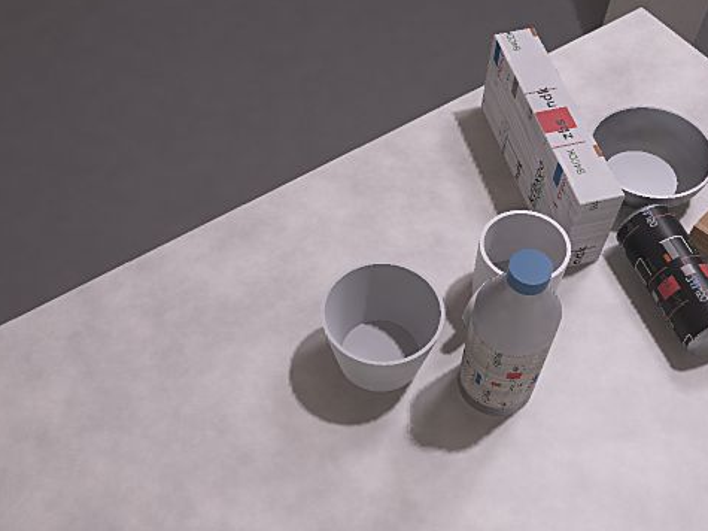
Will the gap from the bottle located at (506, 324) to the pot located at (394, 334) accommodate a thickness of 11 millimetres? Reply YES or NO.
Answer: YES
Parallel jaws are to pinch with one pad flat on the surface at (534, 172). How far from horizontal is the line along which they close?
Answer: 0 deg
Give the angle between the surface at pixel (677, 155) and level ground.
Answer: 48 deg
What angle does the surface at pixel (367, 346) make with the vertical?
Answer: 90 deg
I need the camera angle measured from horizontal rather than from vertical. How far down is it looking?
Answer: 54 deg
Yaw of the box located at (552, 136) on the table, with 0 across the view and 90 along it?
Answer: 76 deg
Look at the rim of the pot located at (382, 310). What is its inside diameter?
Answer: 94 millimetres
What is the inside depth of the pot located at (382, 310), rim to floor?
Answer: 68 millimetres
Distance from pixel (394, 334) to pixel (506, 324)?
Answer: 161 millimetres
